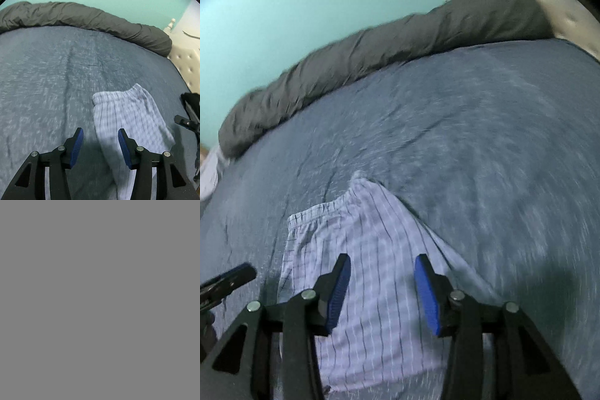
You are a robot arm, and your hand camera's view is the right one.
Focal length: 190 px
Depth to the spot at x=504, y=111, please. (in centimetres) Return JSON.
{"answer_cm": 26.2}

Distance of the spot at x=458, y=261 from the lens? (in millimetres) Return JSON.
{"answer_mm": 173}

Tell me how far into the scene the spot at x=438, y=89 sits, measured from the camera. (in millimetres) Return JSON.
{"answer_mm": 365}

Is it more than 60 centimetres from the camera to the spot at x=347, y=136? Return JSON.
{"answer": false}

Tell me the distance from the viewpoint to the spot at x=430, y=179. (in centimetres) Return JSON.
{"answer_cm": 23.9}

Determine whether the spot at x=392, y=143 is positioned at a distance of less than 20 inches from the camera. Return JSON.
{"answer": true}

